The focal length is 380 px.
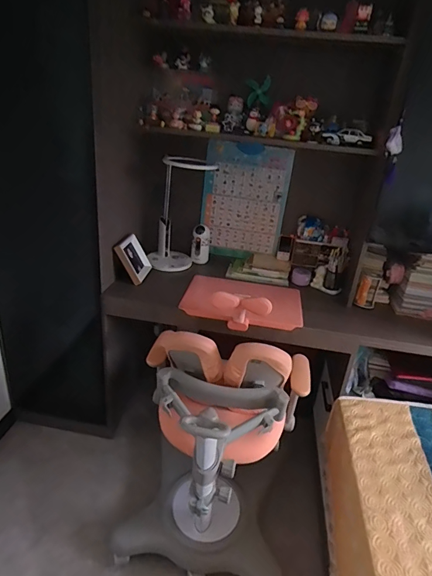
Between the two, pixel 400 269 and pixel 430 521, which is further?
pixel 400 269

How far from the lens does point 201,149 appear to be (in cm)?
158.0

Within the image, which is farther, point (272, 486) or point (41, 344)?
point (41, 344)

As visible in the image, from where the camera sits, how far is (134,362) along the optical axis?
1641 mm

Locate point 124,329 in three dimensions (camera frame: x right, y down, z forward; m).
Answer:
(-0.361, 0.162, 1.488)

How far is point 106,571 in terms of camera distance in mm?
1226

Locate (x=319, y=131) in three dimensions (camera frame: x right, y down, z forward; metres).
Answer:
(0.374, -0.564, 1.347)

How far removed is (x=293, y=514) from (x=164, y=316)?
2.889 ft

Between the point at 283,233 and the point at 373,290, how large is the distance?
481mm

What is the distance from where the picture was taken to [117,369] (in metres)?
1.615

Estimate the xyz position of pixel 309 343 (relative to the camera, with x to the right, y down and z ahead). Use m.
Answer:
(0.336, 0.200, 1.346)

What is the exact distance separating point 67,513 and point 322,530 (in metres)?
0.928

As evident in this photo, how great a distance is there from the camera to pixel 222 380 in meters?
1.199

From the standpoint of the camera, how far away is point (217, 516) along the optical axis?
1264 mm

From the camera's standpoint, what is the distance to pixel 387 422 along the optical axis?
4.369 ft

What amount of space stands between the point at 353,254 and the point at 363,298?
0.184 metres

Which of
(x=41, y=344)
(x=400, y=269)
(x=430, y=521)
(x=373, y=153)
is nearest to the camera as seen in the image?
(x=430, y=521)

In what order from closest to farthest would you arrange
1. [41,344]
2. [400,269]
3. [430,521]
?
1. [430,521]
2. [400,269]
3. [41,344]

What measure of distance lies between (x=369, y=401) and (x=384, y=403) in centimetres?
5.8

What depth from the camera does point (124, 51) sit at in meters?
1.183

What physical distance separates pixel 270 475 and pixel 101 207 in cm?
125.6

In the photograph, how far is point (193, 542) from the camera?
124.5cm

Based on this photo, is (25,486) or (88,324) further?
(88,324)
